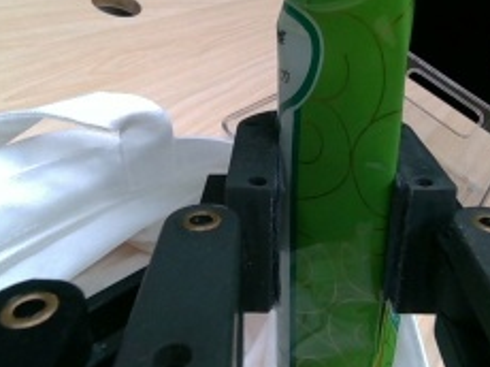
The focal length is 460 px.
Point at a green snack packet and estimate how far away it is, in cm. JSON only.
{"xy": [344, 22], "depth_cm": 7.6}
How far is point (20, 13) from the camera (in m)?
0.407
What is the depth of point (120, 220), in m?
0.220
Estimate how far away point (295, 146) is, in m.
0.085
